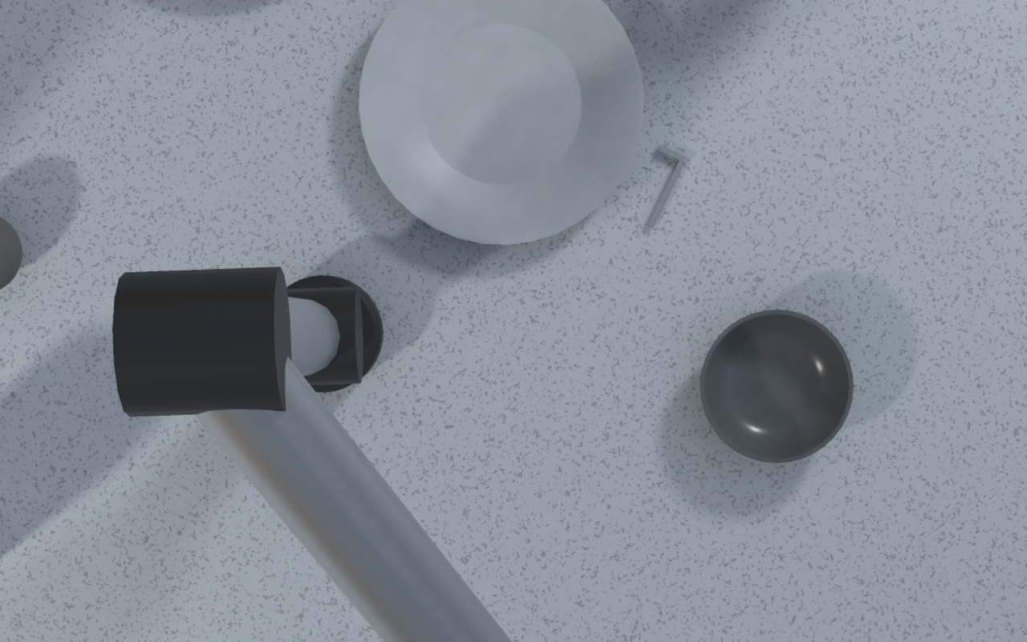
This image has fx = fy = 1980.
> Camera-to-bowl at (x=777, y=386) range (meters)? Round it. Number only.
1.4
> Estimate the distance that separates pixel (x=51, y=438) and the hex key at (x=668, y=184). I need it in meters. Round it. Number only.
0.5
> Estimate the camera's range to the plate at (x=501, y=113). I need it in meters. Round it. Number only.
1.4
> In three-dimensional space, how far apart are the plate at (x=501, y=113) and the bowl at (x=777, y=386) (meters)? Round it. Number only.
0.3
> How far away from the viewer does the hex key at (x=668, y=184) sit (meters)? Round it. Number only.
1.4
